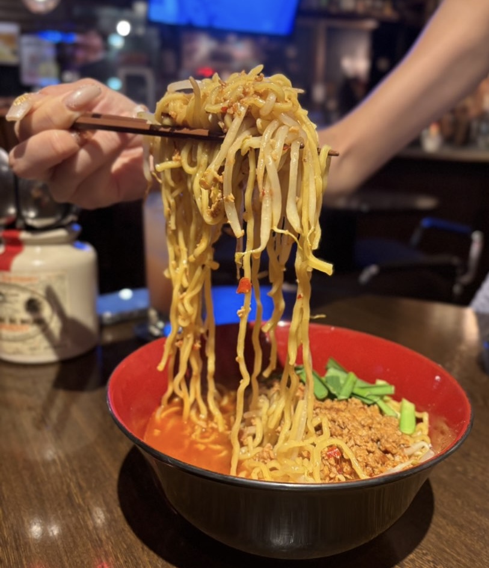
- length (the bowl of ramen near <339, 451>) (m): 0.183
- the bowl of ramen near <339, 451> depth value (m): 0.453
